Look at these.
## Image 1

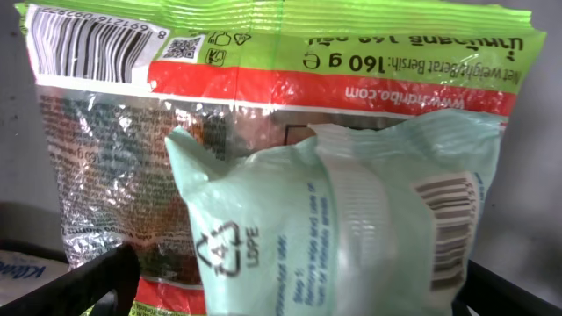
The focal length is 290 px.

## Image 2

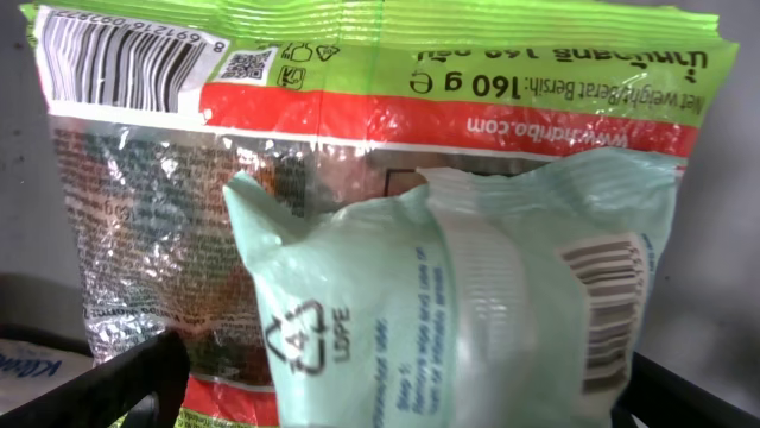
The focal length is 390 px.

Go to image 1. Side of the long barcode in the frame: right.
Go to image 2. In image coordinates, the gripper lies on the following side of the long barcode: left.
